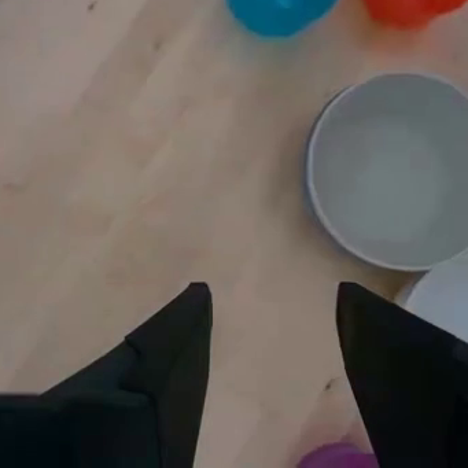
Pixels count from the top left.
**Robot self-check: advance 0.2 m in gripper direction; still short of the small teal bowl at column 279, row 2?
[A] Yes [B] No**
[A] Yes

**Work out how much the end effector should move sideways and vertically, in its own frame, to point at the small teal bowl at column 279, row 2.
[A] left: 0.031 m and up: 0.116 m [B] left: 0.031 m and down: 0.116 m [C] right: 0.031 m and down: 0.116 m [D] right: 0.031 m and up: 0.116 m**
[D] right: 0.031 m and up: 0.116 m

